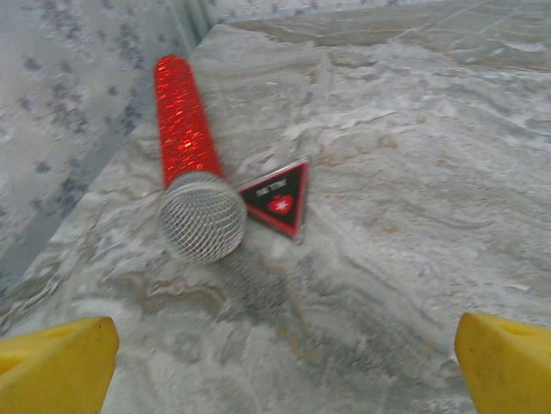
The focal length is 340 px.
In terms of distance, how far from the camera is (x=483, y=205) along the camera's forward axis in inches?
7.64

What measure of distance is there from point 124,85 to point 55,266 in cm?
23.1

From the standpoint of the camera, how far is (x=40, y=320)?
0.212m

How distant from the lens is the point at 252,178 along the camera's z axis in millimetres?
248

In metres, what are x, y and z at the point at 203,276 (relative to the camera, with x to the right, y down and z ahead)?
(-0.046, 0.042, 0.205)

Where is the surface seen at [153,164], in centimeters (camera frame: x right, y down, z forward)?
(-10.7, -3.6, 28.5)

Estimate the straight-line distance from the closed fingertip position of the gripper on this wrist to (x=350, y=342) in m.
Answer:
0.084

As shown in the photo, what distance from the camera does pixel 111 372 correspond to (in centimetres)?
9.2

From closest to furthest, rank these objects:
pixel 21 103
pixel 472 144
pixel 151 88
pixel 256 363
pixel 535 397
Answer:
1. pixel 535 397
2. pixel 256 363
3. pixel 472 144
4. pixel 21 103
5. pixel 151 88

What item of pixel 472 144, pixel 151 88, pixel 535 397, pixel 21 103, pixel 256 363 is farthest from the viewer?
pixel 151 88

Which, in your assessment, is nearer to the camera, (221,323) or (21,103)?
(221,323)

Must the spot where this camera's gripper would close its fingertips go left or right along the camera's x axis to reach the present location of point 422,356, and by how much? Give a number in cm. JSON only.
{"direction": "right", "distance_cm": 6.4}

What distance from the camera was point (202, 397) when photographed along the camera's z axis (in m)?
0.163

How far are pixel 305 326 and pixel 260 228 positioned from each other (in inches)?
2.78

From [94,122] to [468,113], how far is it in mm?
347

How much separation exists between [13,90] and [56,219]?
0.114 m

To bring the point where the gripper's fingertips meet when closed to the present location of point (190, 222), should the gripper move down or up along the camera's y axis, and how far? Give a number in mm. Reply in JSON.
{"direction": "up", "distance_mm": 27}

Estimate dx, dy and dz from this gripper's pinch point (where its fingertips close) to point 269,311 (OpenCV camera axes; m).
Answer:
(-0.007, 0.021, 0.090)

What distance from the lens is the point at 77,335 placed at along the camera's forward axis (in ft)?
0.256

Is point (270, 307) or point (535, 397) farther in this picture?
point (270, 307)

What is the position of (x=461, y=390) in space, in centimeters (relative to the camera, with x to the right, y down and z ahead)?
(7.7, 7.8, 14.2)

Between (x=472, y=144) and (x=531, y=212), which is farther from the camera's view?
(x=472, y=144)

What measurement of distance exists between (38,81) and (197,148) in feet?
0.601

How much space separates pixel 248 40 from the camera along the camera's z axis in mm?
395

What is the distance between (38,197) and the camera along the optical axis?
29.9 centimetres

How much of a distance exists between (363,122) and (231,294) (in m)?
0.162

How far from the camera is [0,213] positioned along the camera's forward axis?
27.2 centimetres
